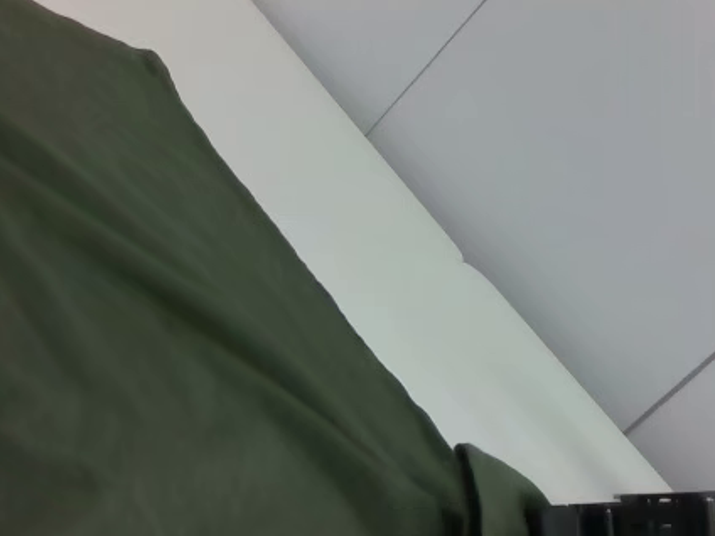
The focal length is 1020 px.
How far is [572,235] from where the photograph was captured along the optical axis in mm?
931

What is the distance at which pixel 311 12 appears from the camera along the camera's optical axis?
1081 millimetres

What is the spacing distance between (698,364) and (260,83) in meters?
0.44

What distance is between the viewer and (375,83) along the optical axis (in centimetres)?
104.0

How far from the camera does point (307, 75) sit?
1.03m

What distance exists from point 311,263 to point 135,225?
17.6cm

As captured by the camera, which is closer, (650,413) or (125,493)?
(125,493)

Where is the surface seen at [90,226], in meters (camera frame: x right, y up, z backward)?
(-0.111, 0.017, -0.434)

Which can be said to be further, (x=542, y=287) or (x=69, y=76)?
(x=542, y=287)

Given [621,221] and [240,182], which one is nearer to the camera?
[240,182]

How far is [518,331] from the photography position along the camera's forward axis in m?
0.86

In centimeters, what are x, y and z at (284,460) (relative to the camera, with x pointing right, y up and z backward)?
(-2.9, -7.8, -40.9)

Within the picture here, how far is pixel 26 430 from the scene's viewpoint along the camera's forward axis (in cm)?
31.3

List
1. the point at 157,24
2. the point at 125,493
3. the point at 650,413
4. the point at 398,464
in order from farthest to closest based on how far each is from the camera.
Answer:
1. the point at 650,413
2. the point at 157,24
3. the point at 398,464
4. the point at 125,493

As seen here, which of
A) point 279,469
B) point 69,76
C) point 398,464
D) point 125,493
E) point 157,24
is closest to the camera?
point 125,493

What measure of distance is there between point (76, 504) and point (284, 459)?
12.2cm

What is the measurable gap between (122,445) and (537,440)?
387mm

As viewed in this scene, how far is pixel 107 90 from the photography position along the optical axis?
1.901 ft

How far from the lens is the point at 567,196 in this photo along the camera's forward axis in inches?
36.78

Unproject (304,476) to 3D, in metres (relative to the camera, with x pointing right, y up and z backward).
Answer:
(-0.021, -0.084, -0.411)

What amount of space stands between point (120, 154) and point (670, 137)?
1.759 ft

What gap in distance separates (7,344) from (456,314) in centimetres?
46.3

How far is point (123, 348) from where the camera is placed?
15.36 inches
